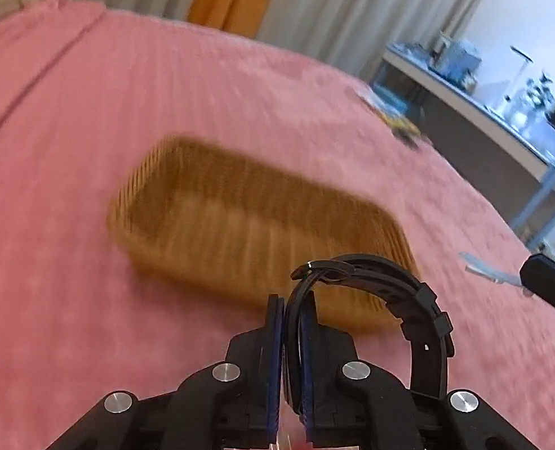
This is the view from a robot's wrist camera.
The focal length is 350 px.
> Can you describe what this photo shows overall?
A brown tray with raised sides rests on a wide pink fabric surface, with black gripper parts in the foreground. A light-topped surface holding some bluish and clear items is in the background at the upper right. The picture is somewhat blurry.
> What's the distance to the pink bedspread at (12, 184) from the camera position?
about 289 mm
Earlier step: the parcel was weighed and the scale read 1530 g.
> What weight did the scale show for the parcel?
The scale showed 1530 g.
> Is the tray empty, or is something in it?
The tray looks empty.
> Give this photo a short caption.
Gripper above pink fabric and a brown tray
